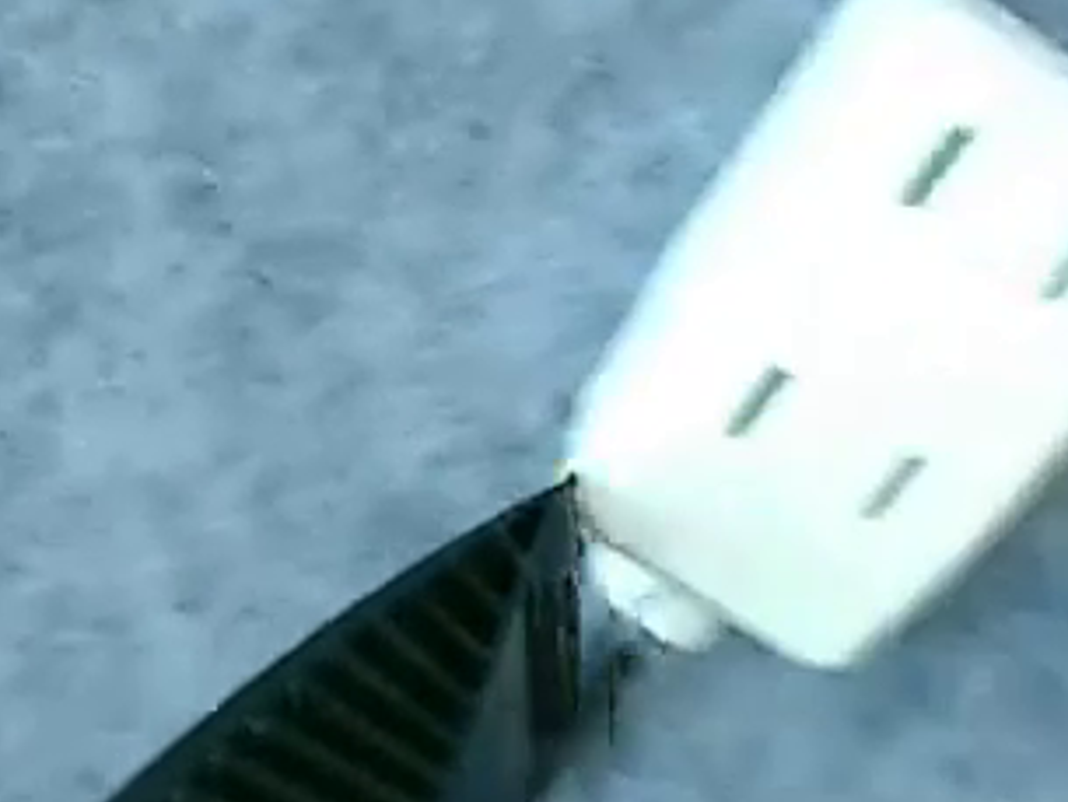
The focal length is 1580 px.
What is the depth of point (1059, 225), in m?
0.109
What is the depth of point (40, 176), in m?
0.131
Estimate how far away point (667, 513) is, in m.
0.120
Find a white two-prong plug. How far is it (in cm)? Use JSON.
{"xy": [957, 239], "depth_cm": 10.9}
